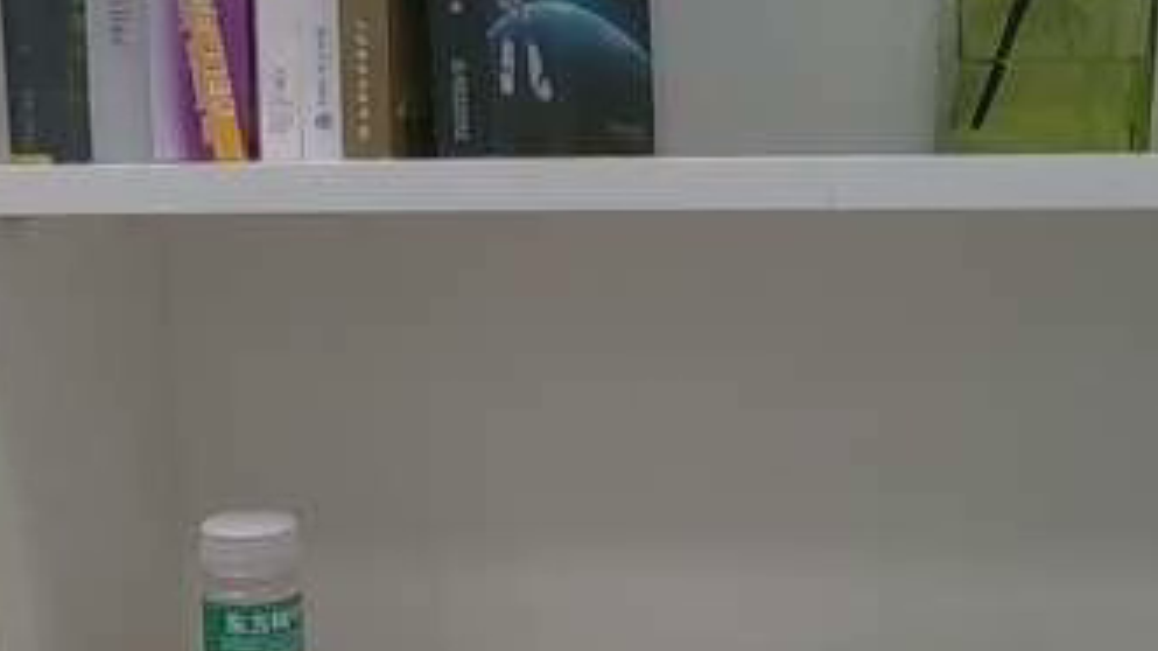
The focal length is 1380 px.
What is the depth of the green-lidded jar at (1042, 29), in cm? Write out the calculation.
Actual span: about 9.1 cm
Opposite edges: (954, 23), (1156, 37)
Span in the image = sqrt((1156 - 954)^2 + (37 - 23)^2) = 202 px
Distance from the camera = focal length * actual span / span in the image = 1380 * 9.1 / 202 = 62.2 cm
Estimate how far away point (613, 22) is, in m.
0.643
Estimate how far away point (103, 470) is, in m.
0.654
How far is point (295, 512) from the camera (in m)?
0.761
